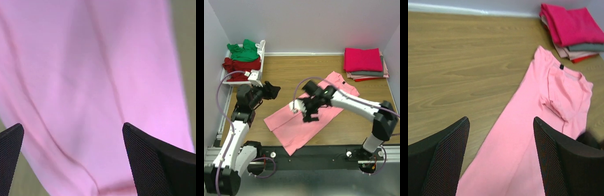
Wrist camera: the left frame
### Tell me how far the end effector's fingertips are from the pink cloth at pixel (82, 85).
10.8 cm in a straight line.

